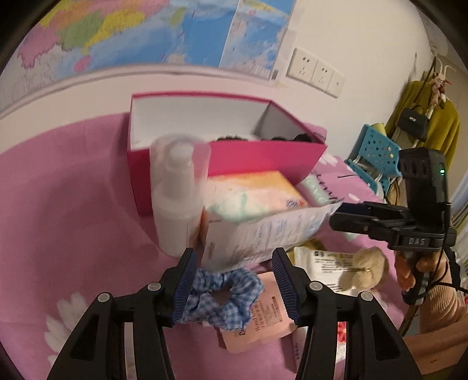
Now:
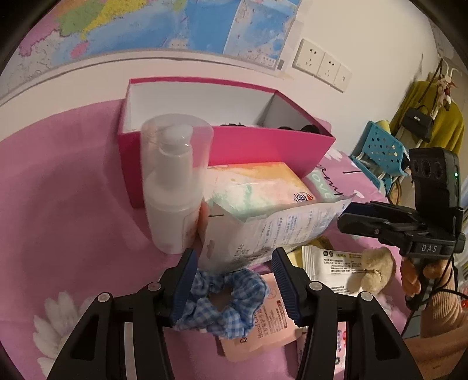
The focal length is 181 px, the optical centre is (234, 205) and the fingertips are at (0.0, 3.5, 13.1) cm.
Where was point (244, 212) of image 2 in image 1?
[240, 218]
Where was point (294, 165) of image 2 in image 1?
[287, 173]
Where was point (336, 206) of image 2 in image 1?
[325, 209]
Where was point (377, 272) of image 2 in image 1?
[368, 269]
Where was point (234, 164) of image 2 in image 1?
[231, 174]
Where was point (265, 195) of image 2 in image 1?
[259, 202]
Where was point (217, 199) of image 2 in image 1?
[216, 207]
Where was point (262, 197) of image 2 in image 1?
[257, 204]
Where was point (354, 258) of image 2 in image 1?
[346, 257]
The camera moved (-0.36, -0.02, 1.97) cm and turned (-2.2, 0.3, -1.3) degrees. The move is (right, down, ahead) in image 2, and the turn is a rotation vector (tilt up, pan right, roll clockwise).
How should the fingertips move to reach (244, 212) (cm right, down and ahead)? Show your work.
Match in image 1: (240, 218)
Lens distortion: small
Corrected for the turn = (240, 218) rotated by (2.2, -0.3, 1.3) degrees = (239, 211)
Parallax in x = 239 - 244 = -5 px, too small to triangulate
Estimated depth ≈ 14.1 cm
Right of the camera = (x - centre x) * depth / focal length = (244 - 234) * 14.1 / 181 = 0.8 cm
Down from the camera = (y - centre y) * depth / focal length = (212 - 205) * 14.1 / 181 = 0.5 cm
From the fingertips = (right, down, depth) - fingertips = (0.8, 0.5, 14.1) - (0.0, 3.5, 13.1) = (0.8, -3.0, 1.0) cm
Between the fingers? no
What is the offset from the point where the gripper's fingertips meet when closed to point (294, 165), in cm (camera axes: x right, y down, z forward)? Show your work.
Match in image 1: (287, 173)
Lens distortion: small
Corrected for the turn = (287, 173) rotated by (2.2, -0.3, 1.3) degrees = (287, 167)
Parallax in x = 287 - 294 = -7 px, too small to triangulate
Estimated depth ≈ 24.8 cm
Right of the camera ≈ 8.6 cm
Down from the camera ≈ -5.8 cm
From the fingertips = (right, down, depth) - fingertips = (8.6, -5.8, 24.8) - (0.0, 3.5, 13.1) = (8.6, -9.3, 11.7) cm
Between the fingers? no
